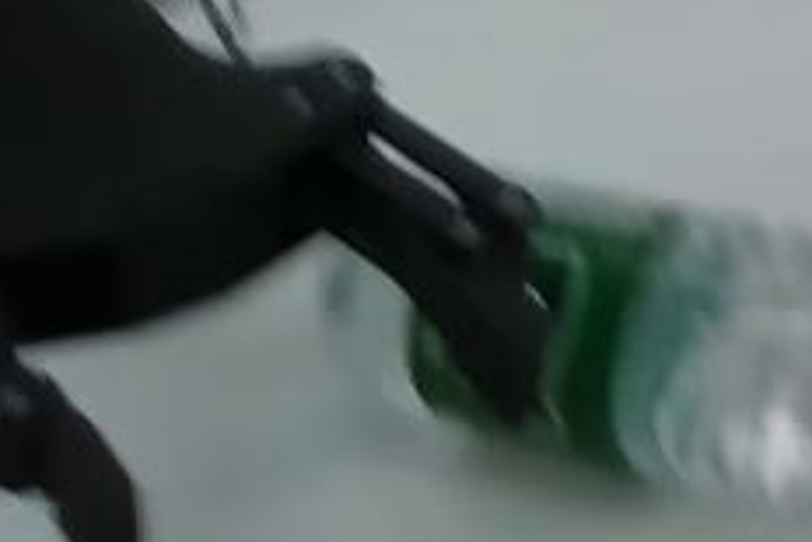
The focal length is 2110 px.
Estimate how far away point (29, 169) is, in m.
0.36
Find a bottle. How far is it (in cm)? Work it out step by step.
Position in the image: (740, 365)
Opposite edges: (703, 499), (771, 224)
Apparent size = √((771 - 703)² + (499 - 224)²) = 283 px
True size ≈ 6.0 cm
Depth = focal length · true size / apparent size = 2110 · 6.0 / 283 = 44.7 cm
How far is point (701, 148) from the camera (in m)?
0.58
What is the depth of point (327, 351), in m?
0.54
